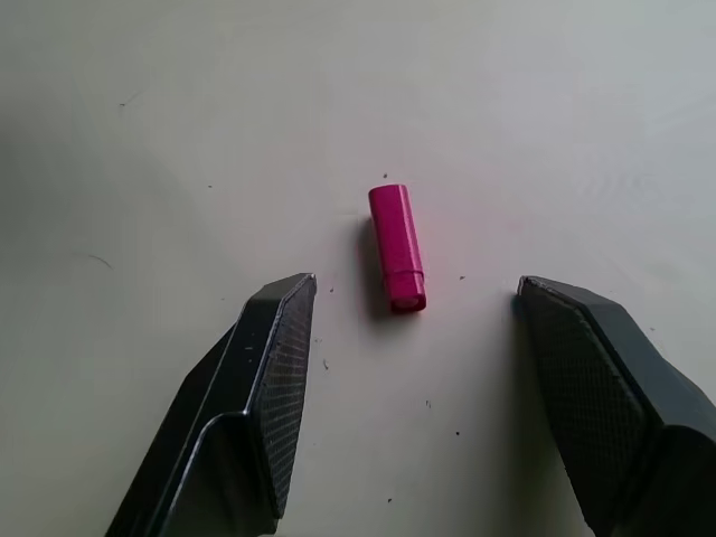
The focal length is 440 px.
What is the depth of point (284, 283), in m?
0.084
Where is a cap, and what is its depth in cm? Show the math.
Position in the image: (396, 246)
Opposite edges: (386, 184), (410, 311)
Size in the image = sqrt((410 - 386)^2 + (311 - 184)^2) = 129 px
Actual size ≈ 3.1 cm
Depth = focal length * actual size / size in the image = 440 * 3.1 / 129 = 10.6 cm
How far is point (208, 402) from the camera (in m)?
0.061
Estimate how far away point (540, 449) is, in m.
0.086
